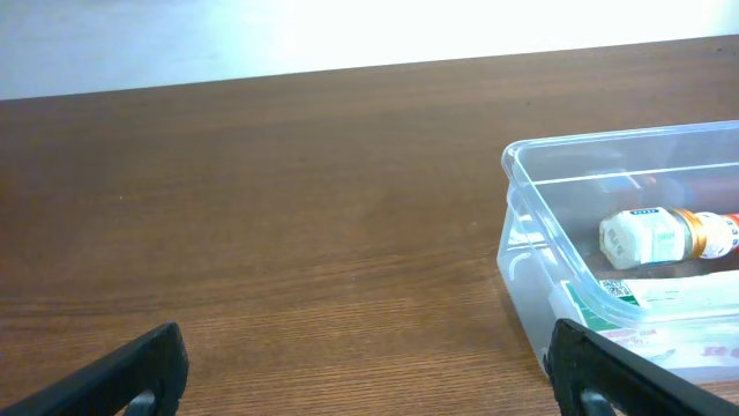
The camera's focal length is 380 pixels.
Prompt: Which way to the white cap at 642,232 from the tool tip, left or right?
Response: Hmm, right.

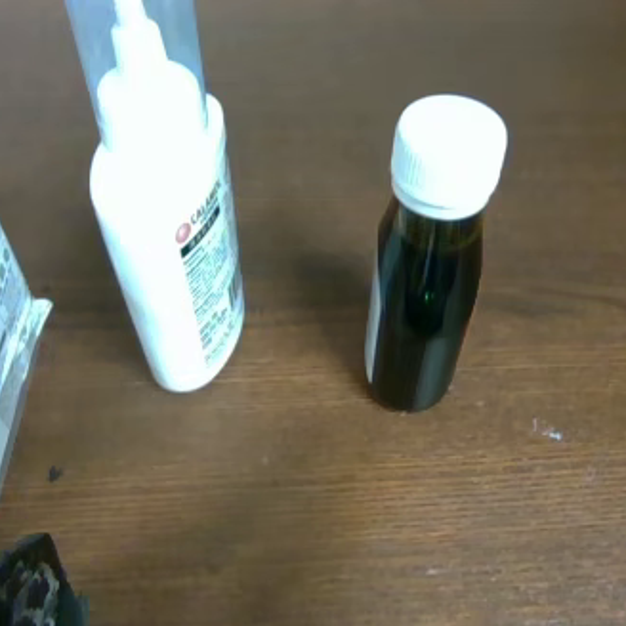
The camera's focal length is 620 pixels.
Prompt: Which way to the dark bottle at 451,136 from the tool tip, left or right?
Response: Hmm, right.

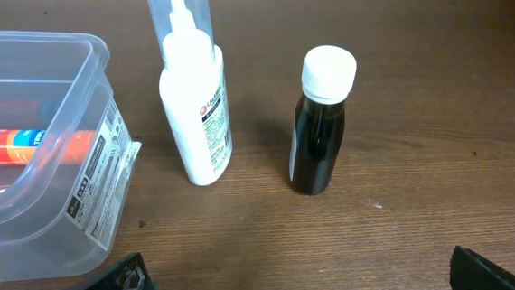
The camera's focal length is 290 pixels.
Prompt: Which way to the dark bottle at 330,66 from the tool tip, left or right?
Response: Hmm, right.

